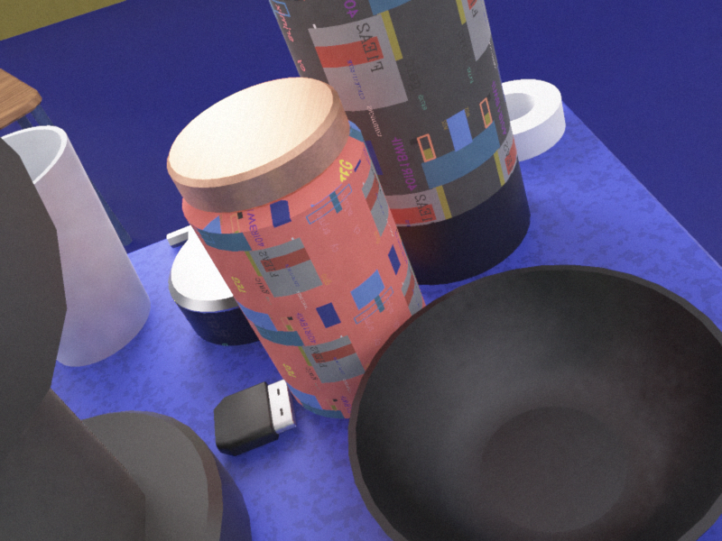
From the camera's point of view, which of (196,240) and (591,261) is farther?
(196,240)

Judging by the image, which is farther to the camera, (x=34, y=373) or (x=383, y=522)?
(x=383, y=522)

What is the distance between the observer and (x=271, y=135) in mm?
254

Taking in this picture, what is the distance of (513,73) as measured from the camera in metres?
2.001

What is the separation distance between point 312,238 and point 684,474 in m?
0.149

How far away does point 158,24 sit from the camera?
336.1 cm

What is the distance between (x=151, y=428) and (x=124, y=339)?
0.118 meters

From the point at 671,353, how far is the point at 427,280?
0.135 meters

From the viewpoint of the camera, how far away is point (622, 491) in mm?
257

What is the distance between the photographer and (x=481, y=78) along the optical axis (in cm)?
31.5

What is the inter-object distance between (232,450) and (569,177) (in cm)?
23.0

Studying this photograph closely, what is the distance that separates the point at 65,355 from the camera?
1.346 feet

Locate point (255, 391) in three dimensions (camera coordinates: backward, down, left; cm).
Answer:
(-34.4, 5.7, 4.9)

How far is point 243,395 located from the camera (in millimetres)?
345

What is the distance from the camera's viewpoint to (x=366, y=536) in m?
0.281

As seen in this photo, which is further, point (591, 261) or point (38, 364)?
point (591, 261)

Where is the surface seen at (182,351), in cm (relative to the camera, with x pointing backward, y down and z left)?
(-39.8, 4.4, 9.7)
